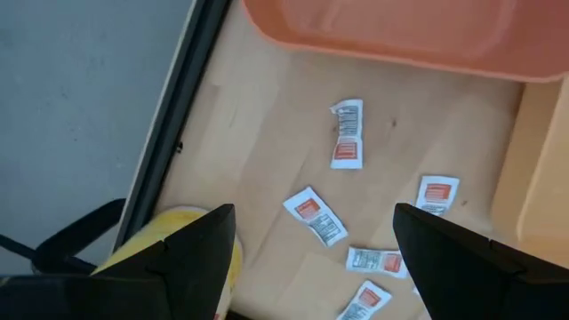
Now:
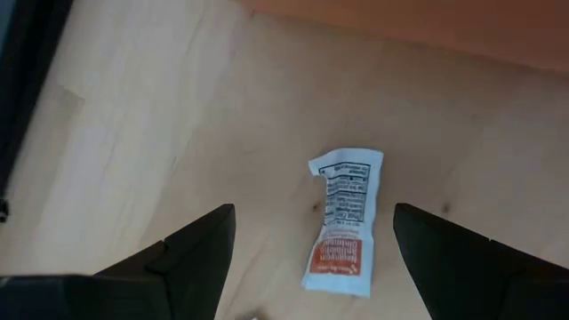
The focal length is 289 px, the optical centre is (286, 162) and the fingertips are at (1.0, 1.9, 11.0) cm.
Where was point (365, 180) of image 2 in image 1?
[356, 113]
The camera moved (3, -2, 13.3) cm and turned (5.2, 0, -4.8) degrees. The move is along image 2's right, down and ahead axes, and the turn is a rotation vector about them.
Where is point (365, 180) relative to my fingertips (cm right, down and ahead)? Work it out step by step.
Same point in image 1: (356, 113)
Lens distortion: small
Corrected for the turn = (356, 113) rotated by (-5.2, 0, 4.8) degrees = (358, 146)
Parallax in y = 146 − 180 = -34 px
Pixels from centre = 146 − 162 = -16 px
Depth = (focal length × move down − pixels from centre × move ahead) ÷ parallax = (289 × (-2) − (-16) × 13.3) ÷ (-34) = (-578 − (-212.8)) ÷ (-34) = -365.2 ÷ (-34) = 10.7 cm
Right of the camera = (x − centre x) × depth ÷ focal length = (365 − 286) × 10.7 ÷ 289 = 2.9 cm
Down from the camera = (y − centre y) × depth ÷ focal length = (180 − 162) × 10.7 ÷ 289 = 0.7 cm
Offset = (right, down, depth) − fingertips = (2.9, 0.7, 10.7) − (1.0, 1.9, 11.0) = (1.9, -1.2, -0.3) cm
If I closed now, would that point be between the fingertips? maybe
